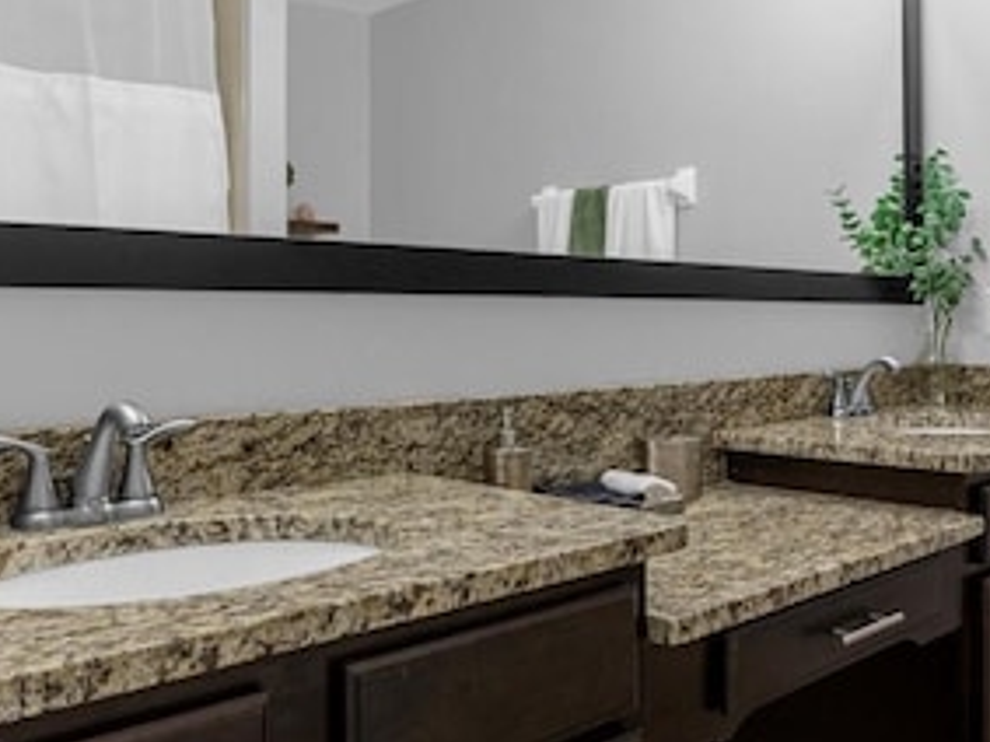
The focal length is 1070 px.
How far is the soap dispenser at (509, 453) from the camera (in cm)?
159.7
